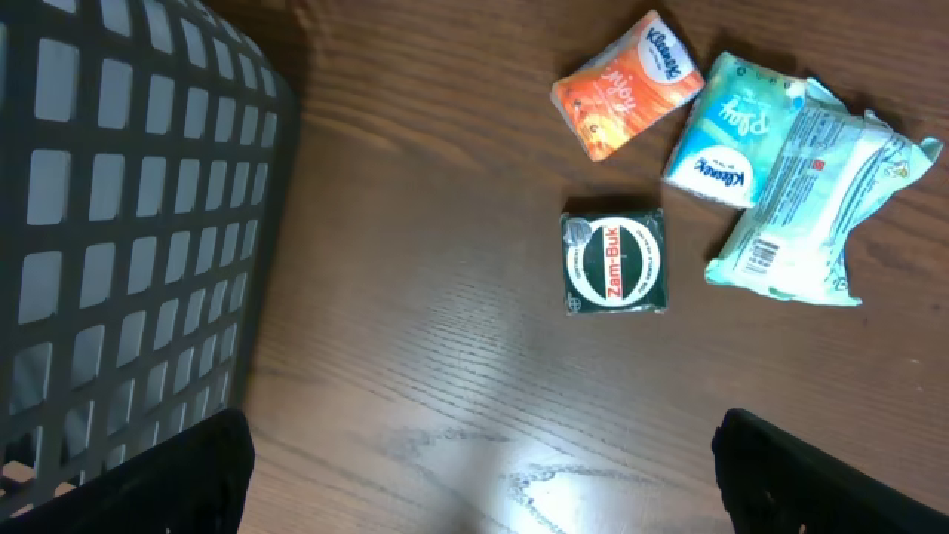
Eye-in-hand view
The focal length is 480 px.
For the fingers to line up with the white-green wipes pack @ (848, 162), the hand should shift 19.6 cm to the right.
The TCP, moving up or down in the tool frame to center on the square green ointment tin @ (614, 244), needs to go 4.4 cm down.
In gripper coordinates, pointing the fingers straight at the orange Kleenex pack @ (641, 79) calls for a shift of 9.1 cm to the right and 4.9 cm up.
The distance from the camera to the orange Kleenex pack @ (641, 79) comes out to 26.8 cm.
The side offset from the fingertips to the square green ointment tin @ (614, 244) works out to 8.3 cm to the right.
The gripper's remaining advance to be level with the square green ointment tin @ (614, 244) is 19.9 cm.
